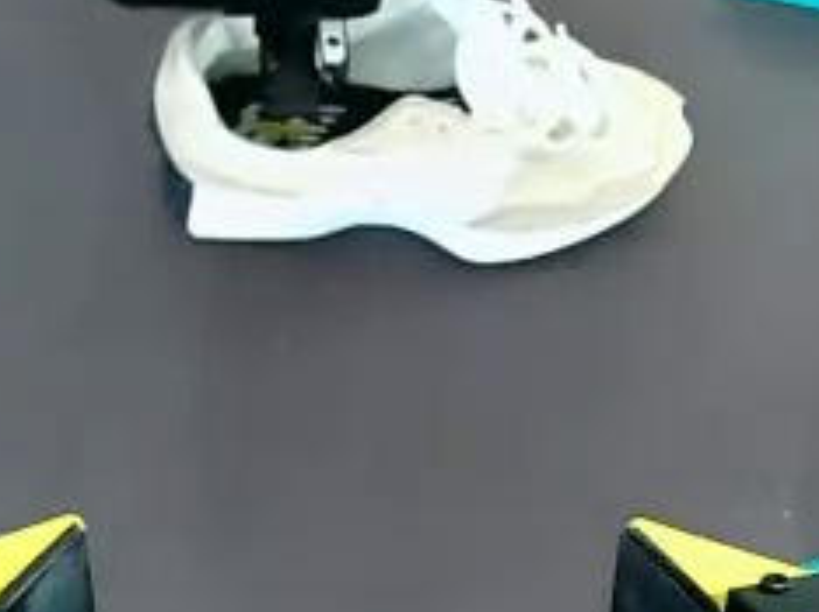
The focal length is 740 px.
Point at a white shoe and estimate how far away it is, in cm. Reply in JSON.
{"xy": [561, 141], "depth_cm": 34.4}
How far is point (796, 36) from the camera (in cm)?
47.3
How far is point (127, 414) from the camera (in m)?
0.365
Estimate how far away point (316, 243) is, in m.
0.401
